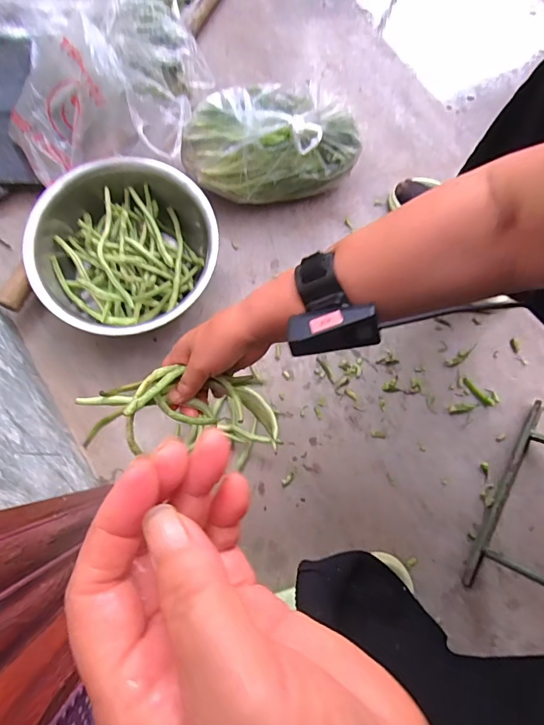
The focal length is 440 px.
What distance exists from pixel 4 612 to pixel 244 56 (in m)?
0.901

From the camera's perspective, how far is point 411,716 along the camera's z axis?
14.3 centimetres

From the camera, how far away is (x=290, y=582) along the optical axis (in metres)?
0.607

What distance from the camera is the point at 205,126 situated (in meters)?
0.635

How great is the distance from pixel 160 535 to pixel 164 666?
0.035 meters

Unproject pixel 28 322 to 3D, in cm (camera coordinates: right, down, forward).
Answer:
(-37.9, -6.2, 63.4)

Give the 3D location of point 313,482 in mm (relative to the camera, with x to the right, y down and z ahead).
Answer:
(55, 171, 647)

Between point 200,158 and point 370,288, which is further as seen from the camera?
point 200,158

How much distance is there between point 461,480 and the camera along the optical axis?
677 mm

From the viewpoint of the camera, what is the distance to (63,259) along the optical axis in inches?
25.13

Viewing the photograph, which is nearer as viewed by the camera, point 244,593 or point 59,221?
point 244,593

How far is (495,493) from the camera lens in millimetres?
669

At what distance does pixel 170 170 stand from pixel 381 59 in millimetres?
500

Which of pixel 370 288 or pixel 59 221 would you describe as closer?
pixel 370 288

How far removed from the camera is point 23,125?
1.968ft

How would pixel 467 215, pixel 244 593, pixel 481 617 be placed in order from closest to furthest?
pixel 244 593 < pixel 467 215 < pixel 481 617

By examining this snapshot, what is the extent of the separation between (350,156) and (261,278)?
0.741ft

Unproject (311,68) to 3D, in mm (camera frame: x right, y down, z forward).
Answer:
(69, -547, 806)

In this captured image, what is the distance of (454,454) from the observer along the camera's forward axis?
2.235 feet

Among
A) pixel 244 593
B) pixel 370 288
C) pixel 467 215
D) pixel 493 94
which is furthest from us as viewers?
pixel 493 94

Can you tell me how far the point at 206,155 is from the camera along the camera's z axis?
65.0 cm

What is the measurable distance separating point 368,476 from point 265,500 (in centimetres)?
15.2

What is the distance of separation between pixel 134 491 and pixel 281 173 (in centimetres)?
62.6
